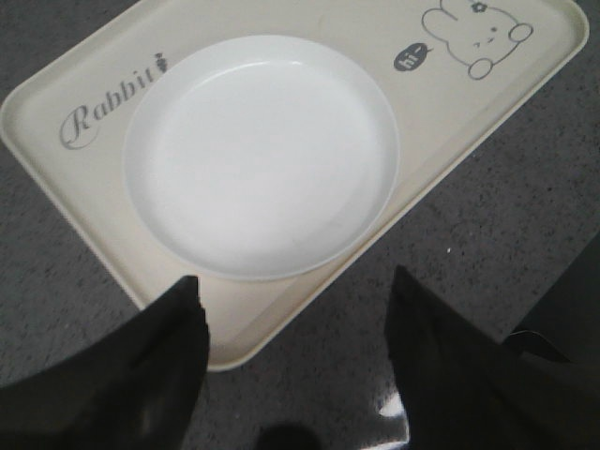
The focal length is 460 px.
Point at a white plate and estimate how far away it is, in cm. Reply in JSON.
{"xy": [261, 152], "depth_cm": 32.0}
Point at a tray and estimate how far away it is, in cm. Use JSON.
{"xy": [455, 65], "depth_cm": 33.9}
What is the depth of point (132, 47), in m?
0.362
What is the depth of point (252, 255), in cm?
29.2
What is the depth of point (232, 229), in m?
0.300
